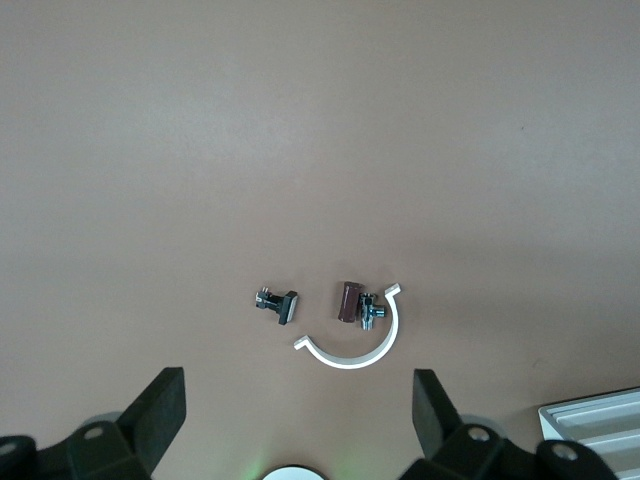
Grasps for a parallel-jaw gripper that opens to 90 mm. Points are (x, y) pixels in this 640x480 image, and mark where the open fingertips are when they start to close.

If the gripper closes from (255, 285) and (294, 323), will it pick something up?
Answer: Yes

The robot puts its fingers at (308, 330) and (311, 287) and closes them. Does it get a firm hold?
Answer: No

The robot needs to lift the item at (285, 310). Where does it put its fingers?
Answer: [[270, 323], [296, 281]]

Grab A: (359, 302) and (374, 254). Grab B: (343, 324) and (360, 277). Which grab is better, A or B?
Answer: B

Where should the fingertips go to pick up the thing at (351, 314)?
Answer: [[357, 278], [362, 330]]

